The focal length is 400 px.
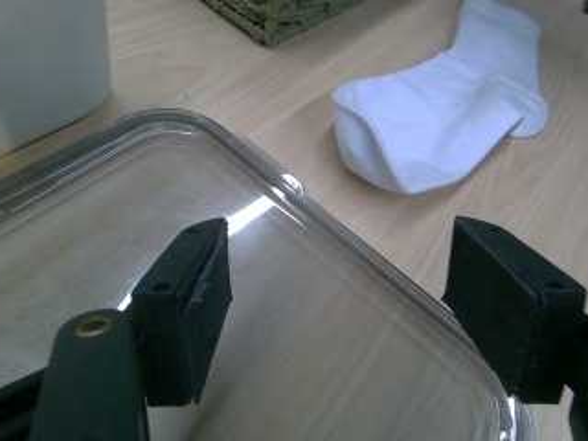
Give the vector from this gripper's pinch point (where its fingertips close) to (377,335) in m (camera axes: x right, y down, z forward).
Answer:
(0.021, 0.037, 0.041)

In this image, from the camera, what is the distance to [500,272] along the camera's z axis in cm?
7.9

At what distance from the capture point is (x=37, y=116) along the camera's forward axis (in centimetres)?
15.4

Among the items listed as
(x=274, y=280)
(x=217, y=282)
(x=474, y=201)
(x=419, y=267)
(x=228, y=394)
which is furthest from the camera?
(x=474, y=201)

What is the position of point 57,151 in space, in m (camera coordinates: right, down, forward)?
(-0.094, -0.028, 0.160)

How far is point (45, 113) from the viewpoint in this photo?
155mm

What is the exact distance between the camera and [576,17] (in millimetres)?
385

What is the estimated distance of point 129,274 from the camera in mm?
144

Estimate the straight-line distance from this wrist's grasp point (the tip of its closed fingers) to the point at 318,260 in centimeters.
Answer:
5.3

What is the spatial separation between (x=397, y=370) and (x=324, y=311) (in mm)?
35

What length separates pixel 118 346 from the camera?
6.3cm

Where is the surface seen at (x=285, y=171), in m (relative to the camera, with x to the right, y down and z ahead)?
(-0.004, -0.023, 0.187)

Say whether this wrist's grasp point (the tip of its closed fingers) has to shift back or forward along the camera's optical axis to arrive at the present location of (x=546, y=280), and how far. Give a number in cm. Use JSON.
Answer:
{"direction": "back", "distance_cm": 4.3}

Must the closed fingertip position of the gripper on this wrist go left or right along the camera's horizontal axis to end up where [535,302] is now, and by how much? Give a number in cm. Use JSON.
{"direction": "right", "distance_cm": 3.0}

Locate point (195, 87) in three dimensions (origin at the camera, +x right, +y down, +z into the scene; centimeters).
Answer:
(-5.0, -6.8, 20.5)

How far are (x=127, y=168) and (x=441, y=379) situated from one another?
0.151 meters

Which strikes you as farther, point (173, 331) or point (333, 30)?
point (333, 30)

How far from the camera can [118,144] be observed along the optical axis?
0.170 metres

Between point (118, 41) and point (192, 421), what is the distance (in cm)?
18.8

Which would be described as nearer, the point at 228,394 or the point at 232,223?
the point at 228,394

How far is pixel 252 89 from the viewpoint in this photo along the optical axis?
8.45 inches

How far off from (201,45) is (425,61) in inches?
5.97

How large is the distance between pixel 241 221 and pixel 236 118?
62 mm

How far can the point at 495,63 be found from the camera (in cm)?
28.5

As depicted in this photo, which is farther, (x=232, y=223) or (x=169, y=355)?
(x=232, y=223)

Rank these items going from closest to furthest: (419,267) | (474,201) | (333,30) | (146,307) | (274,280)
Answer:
(146,307), (274,280), (419,267), (474,201), (333,30)
